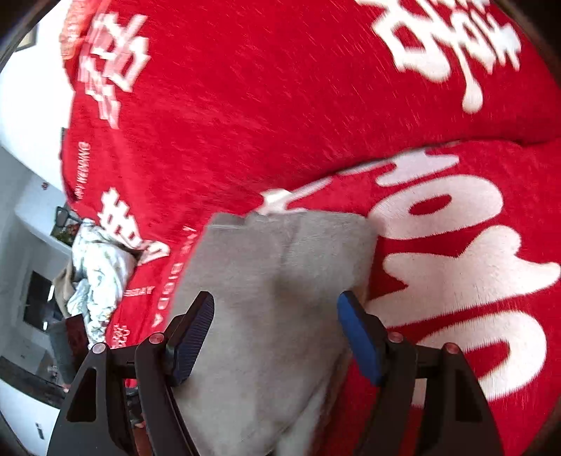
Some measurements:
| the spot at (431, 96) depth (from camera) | 119 millimetres |
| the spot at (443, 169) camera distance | 161 millimetres |
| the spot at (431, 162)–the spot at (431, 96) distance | 77 millimetres |
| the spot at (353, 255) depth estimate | 159 millimetres |
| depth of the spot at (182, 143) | 249 millimetres |
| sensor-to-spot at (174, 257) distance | 486 millimetres |
